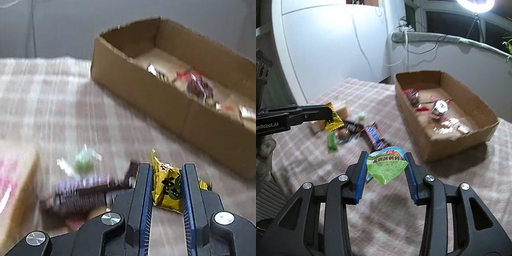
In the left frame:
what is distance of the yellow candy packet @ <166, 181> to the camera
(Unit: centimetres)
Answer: 12.5 centimetres.
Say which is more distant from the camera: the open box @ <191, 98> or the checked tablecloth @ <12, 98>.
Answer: The checked tablecloth.
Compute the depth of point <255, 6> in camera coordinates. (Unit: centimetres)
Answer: 73.1 centimetres.
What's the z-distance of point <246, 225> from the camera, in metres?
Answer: 0.073 metres.
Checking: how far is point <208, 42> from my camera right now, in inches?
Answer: 14.5 inches.
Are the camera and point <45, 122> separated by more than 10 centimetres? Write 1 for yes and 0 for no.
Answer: 1
